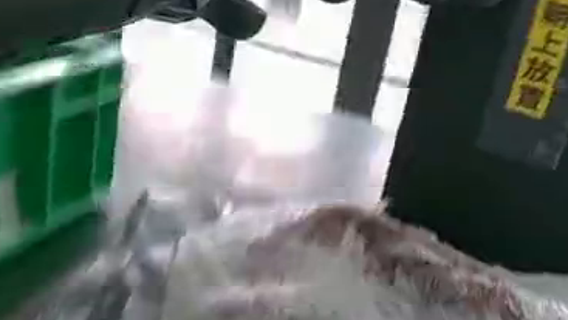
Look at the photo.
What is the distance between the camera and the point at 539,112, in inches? approximately 13.7 in
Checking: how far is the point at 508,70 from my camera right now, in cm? approximately 34.7 cm
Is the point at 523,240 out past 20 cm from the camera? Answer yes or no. yes
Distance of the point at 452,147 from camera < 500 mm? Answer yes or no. yes
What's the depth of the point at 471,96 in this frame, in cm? approximately 35.9 cm
